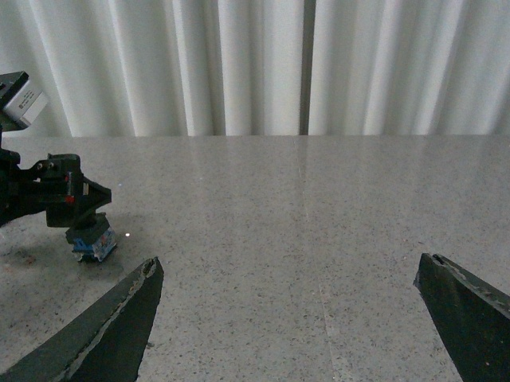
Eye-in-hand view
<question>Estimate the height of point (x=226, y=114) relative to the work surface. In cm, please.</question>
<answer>3.7 cm</answer>
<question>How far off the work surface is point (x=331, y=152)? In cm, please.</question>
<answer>0.0 cm</answer>
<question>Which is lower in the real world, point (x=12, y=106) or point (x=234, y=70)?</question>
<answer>Point (x=234, y=70)</answer>
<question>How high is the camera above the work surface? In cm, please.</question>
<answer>23.1 cm</answer>
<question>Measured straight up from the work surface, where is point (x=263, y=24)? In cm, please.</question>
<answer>20.5 cm</answer>
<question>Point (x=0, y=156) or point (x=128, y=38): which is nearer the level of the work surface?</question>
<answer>Point (x=0, y=156)</answer>
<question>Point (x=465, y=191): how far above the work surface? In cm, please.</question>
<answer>0.0 cm</answer>
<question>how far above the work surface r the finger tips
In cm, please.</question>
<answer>16.0 cm</answer>
